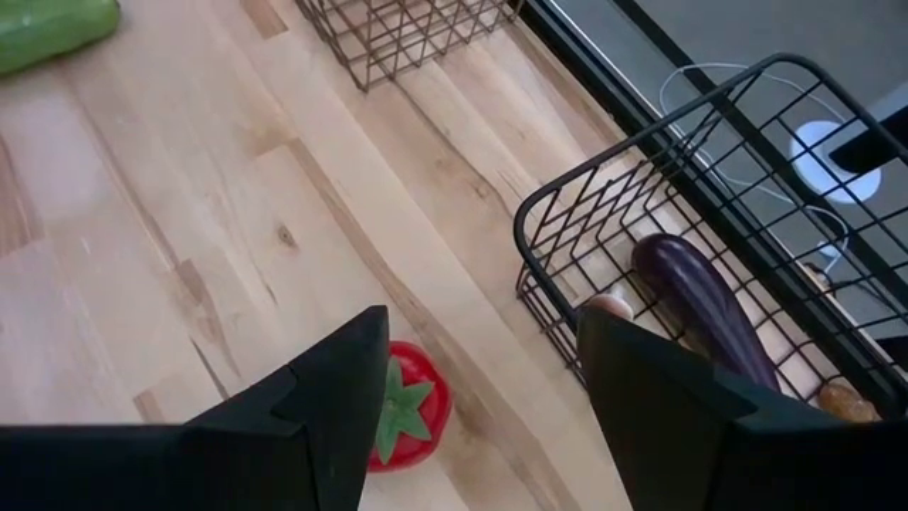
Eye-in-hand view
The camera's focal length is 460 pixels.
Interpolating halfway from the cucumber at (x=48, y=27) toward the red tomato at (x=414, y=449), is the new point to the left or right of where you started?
right
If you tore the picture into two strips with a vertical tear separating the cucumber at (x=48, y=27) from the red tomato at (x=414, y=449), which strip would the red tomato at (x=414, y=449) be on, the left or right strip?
right
